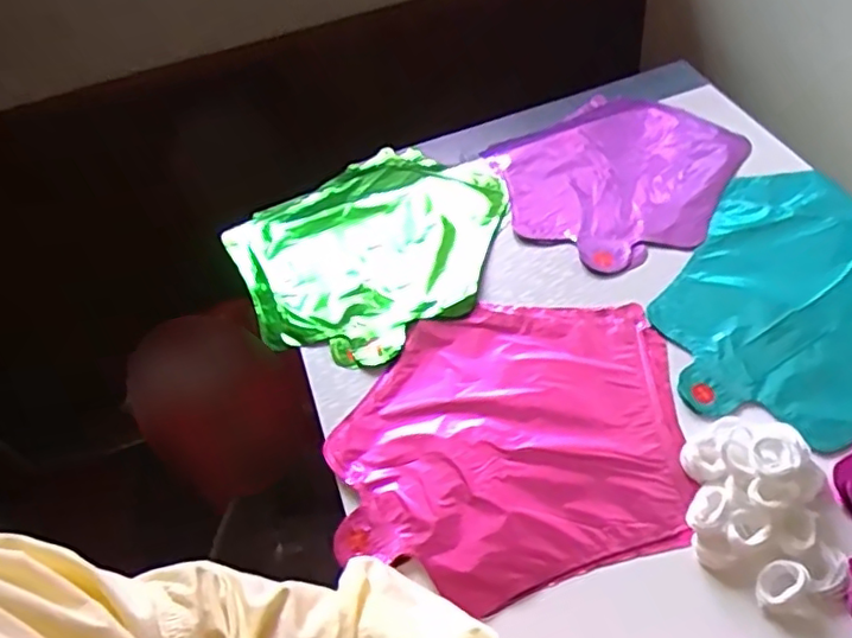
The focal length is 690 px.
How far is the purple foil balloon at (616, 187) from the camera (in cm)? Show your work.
Endpoints: (515, 233), (749, 142)
Physical size ~ 23.7 cm
Size in the image = sqrt((749 - 515)**2 + (233 - 142)**2) = 251 px
Depth = focal length * physical size / size in the image = 690 * 23.7 / 251 = 65.2 cm
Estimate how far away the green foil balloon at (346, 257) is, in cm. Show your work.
Endpoints: (257, 319), (507, 191)
Physical size ~ 25.4 cm
Size in the image = sqrt((507 - 257)**2 + (319 - 191)**2) = 281 px
Depth = focal length * physical size / size in the image = 690 * 25.4 / 281 = 62.4 cm
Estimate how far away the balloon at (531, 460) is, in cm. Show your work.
Endpoints: (323, 446), (681, 446)
Physical size ~ 24.8 cm
Size in the image = 681 - 323 = 358 px
Depth = focal length * physical size / size in the image = 690 * 24.8 / 358 = 47.8 cm
